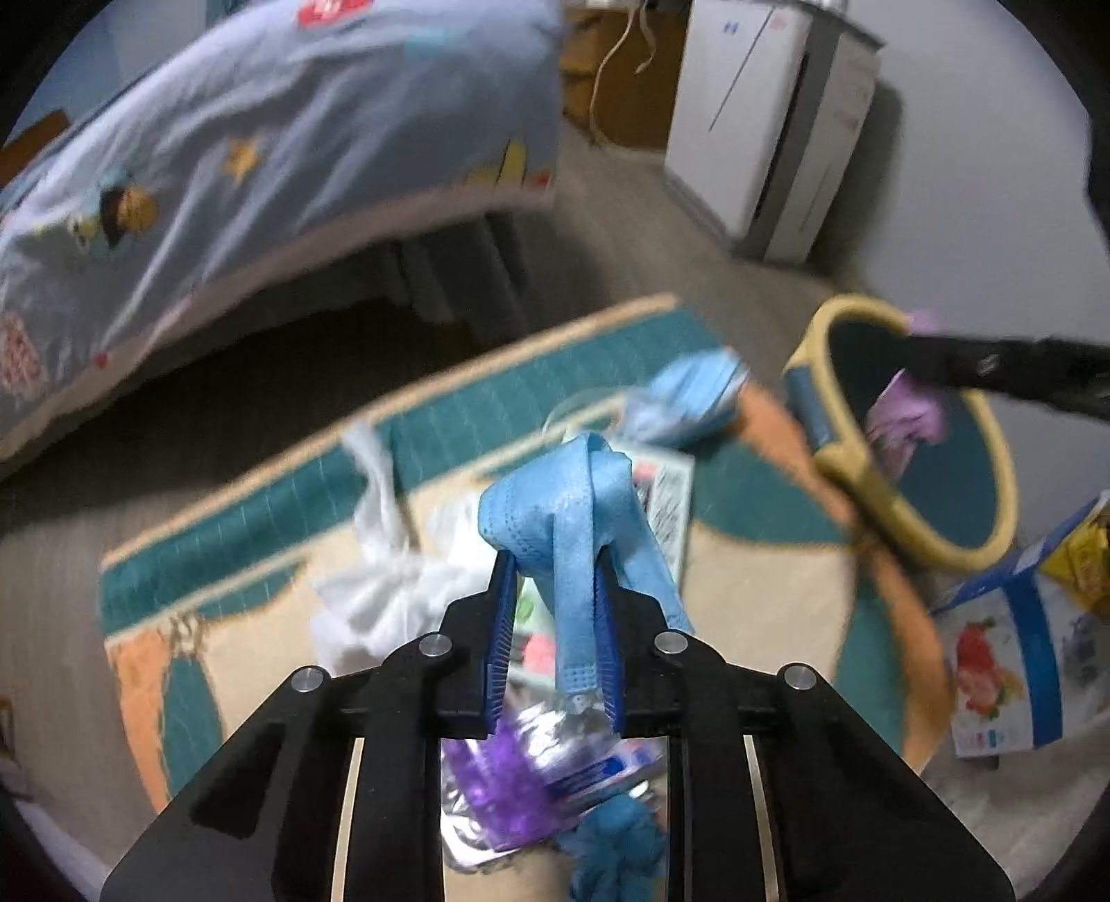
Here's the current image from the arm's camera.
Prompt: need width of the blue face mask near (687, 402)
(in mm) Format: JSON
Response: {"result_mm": 45}

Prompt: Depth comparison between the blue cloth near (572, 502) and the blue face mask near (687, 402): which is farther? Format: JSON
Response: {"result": "blue face mask"}

